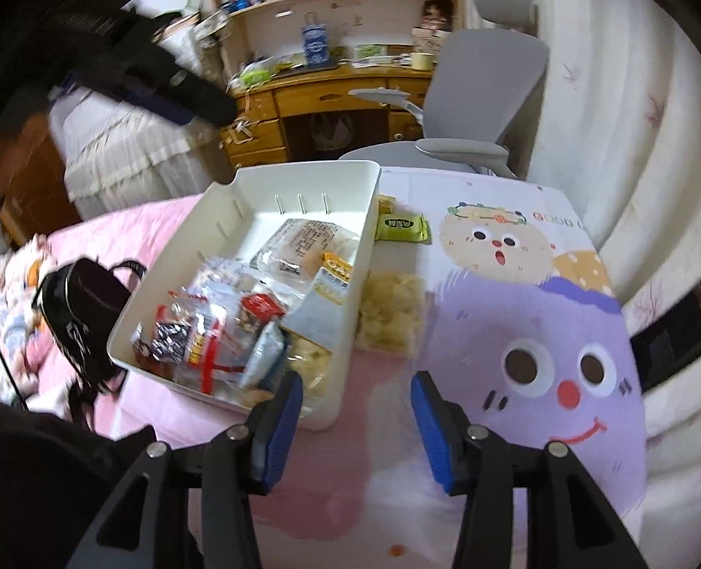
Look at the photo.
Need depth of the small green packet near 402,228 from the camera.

Roughly 36.2 cm.

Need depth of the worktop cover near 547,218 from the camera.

Roughly 37.9 cm.

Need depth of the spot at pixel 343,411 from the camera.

Roughly 24.0 cm.

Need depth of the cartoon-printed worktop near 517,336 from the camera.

Roughly 26.4 cm.

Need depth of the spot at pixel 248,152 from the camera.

Roughly 126.8 cm.

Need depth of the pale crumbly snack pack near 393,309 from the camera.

Roughly 27.4 cm.

